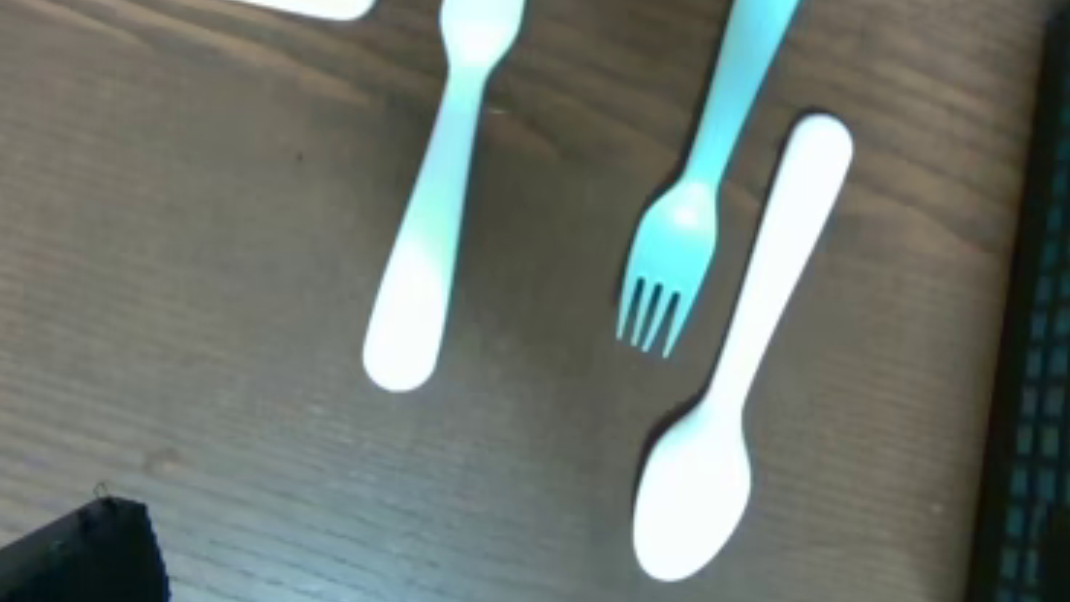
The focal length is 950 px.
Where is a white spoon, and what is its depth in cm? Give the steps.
Location: (693, 478)
Opposite edges: (666, 581), (806, 116)
Span in pixels = sqrt((806 - 666)^2 + (581 - 116)^2) = 486 px
Actual span: about 15.8 cm
Distance from the camera = focal length * actual span / span in pixels = 950 * 15.8 / 486 = 30.9 cm
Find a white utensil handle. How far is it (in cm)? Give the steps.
Location: (818, 158)
Opposite edges: (722, 409), (831, 118)
Span in pixels = sqrt((831 - 722)^2 + (409 - 118)^2) = 311 px
Actual span: about 10.5 cm
Distance from the camera = focal length * actual span / span in pixels = 950 * 10.5 / 311 = 32.1 cm
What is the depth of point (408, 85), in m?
0.310
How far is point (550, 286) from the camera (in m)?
0.304
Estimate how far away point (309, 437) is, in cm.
28.6
